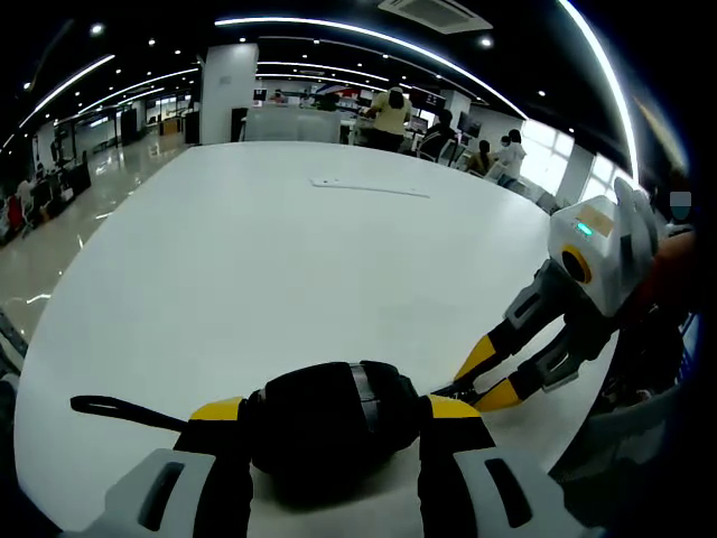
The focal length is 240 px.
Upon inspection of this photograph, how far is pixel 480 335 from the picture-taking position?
0.224 meters

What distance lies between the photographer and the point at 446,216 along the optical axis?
0.446 metres

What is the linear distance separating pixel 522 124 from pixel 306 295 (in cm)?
717.6

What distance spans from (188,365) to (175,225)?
0.803 feet

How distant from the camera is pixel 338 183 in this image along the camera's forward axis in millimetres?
478

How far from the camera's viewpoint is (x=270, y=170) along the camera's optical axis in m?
0.492

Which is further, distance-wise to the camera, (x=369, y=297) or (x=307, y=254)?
(x=307, y=254)

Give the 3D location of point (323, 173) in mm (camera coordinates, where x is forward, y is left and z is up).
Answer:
(516, 61, 261)

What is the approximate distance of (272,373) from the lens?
165mm

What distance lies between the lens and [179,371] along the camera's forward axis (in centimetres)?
14.5

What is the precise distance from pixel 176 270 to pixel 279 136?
3.178ft

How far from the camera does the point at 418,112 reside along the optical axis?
14.885ft

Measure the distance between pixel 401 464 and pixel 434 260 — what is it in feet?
0.846

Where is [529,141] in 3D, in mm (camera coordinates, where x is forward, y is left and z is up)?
(3881, -4559, 3593)

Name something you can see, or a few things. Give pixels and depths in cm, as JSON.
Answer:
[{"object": "tape measure", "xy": [335, 433], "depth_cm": 7.6}]

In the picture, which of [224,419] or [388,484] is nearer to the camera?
[224,419]

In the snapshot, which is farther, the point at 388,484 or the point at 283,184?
the point at 283,184

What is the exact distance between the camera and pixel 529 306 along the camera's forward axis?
15.9cm
